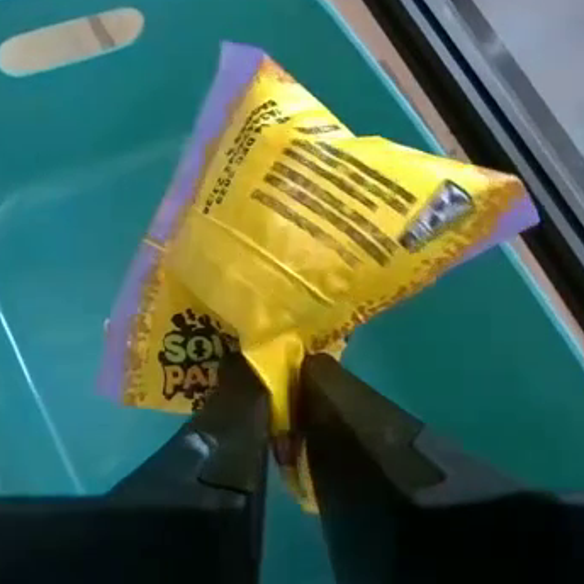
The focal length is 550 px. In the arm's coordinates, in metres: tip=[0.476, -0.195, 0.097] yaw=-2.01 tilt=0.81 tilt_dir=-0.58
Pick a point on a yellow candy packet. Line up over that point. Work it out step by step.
Yellow candy packet: at (297, 243)
Going straight down, the gripper lands at: (296, 384)
Gap right in the picture ≈ -0.006 m
Gap up in the picture ≈ 0.017 m
Picture right, in the arm's axes = (cos(yaw), sin(yaw)) = (cos(-2.01), sin(-2.01)) = (-0.425, -0.905)
Picture up, in the arm's axes = (-sin(yaw), cos(yaw)) = (0.905, -0.425)
Move = gap right × picture right + gap up × picture up = -0.006 × (-0.425, -0.905) + 0.017 × (0.905, -0.425) = (0.018, -0.002) m
Goal = tip + move = (0.476, -0.195) + (0.018, -0.002) = (0.494, -0.197) m
Distance to move = √(0.018² + (-0.002)²) = 0.018 m
Lined up already (within 0.02 m)? 0.018 < 0.02, so yes
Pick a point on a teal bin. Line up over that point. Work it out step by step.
Teal bin: at (43, 277)
Going straight down, the gripper lands at: (296, 384)
Gap right in the picture ≈ -0.072 m
Gap up in the picture ≈ 0.059 m
Picture right, in the arm's axes = (cos(yaw), sin(yaw)) = (cos(-2.01), sin(-2.01)) = (-0.425, -0.905)
Picture up, in the arm's axes = (-sin(yaw), cos(yaw)) = (0.905, -0.425)
Move = gap right × picture right + gap up × picture up = -0.072 × (-0.425, -0.905) + 0.059 × (0.905, -0.425) = (0.084, 0.040) m
Goal = tip + move = (0.476, -0.195) + (0.084, 0.040) = (0.560, -0.155) m
Distance to move = √(0.084² + 0.040²) = 0.093 m
Lined up already (within 0.02 m)? 0.093 ≥ 0.02, so no
